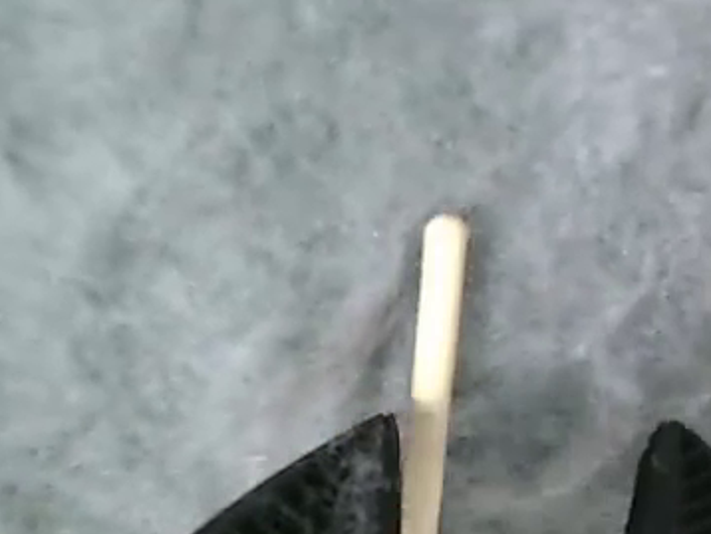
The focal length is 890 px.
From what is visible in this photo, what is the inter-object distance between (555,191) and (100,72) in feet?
0.202

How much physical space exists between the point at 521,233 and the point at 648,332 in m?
0.024

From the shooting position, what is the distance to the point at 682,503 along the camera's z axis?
10.4 centimetres

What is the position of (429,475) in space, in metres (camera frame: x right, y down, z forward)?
(0.011, 0.031, 0.133)

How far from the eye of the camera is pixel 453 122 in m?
0.120

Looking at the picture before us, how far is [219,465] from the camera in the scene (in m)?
0.135

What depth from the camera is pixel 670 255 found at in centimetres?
12.3

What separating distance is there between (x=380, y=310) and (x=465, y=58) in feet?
0.120

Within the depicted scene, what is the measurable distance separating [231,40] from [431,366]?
5.2 cm

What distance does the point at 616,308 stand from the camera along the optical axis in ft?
0.410

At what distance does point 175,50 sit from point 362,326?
0.044 meters

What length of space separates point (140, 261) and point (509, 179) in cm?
5.2

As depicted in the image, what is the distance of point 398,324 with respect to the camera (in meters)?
0.128

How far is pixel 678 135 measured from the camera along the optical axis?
119 millimetres

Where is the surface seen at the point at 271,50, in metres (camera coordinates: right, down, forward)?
(-0.011, -0.028, 0.119)

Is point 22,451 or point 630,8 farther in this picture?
point 22,451

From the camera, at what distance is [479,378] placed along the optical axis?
5.08 inches

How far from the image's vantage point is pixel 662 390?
0.419ft

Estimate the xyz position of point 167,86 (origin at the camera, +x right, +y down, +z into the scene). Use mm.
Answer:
(-24, -23, 122)
